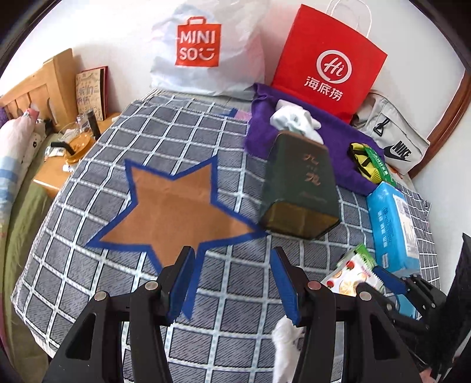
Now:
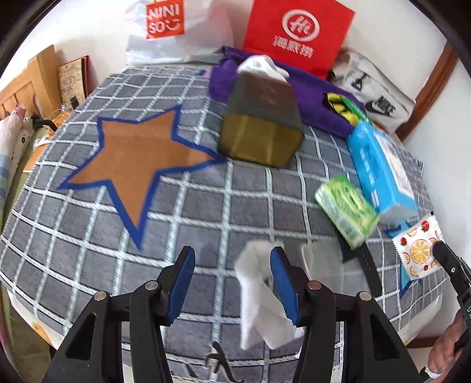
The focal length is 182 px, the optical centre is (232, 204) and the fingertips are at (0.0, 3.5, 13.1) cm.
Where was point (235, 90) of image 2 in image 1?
[277, 161]
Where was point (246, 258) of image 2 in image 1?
[281, 325]
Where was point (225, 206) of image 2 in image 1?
[264, 281]
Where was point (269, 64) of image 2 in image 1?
[307, 118]
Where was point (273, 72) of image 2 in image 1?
[311, 131]
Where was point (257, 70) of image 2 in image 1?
[294, 126]
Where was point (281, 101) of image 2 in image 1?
[322, 179]
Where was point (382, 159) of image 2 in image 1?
[397, 224]
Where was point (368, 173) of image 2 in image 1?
[382, 235]
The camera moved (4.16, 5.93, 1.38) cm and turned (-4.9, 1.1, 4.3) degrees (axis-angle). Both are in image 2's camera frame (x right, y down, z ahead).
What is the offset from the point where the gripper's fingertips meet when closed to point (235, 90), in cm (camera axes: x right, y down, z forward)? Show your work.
Match in image 1: (277, 161)
Lens distortion: too large to triangulate
Estimated depth ~ 16.6 cm
Right of the camera ~ 0.3 cm
Down from the camera ~ -12.1 cm
From the fingertips = (right, down, depth) - fingertips = (0.3, -12.1, 16.6) - (0.0, 3.5, 13.1) = (0.3, -15.6, 3.5) cm
Between the fingers? no
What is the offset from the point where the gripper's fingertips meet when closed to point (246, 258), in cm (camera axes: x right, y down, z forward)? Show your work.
Match in image 1: (281, 325)
Lens distortion: too large to triangulate
Estimated depth ~ 13.7 cm
Right of the camera = (x - centre x) * depth / focal length = (246 - 232) * 13.7 / 182 = 1.1 cm
Down from the camera = (y - centre y) * depth / focal length = (258 - 204) * 13.7 / 182 = 4.1 cm
From the fingertips = (right, down, depth) - fingertips = (1.1, 4.1, 13.7) - (0.0, 3.5, 13.1) = (1.1, 0.6, 0.6) cm
Between the fingers? yes
